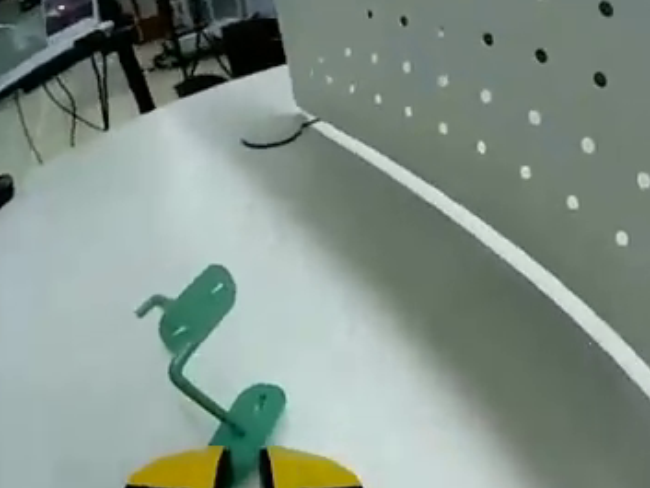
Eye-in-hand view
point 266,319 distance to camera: 6.6 inches
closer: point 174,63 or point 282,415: point 282,415
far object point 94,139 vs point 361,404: point 94,139
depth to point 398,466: 4.5 inches
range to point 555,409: 4.8 inches
